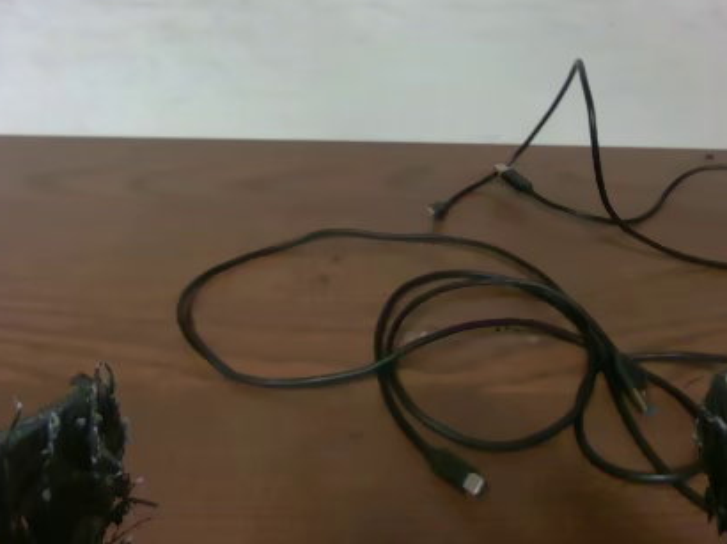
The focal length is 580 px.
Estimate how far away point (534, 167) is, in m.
0.551
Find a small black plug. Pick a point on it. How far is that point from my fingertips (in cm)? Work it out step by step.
Where the fingertips would meet: at (399, 433), depth ≈ 9.5 cm
Small black plug: at (451, 466), depth ≈ 26.7 cm
Forward = object depth − fingertip depth = 26.7 − 9.5 = 17.2 cm
Right of the fingertips ≈ 2.4 cm
Down from the fingertips ≈ 7.9 cm
Distance = √(forward² + right² + down²) = √(17.2² + 2.4² + 7.9²) = 19.1 cm
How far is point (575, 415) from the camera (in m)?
0.297
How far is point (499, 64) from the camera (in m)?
0.578
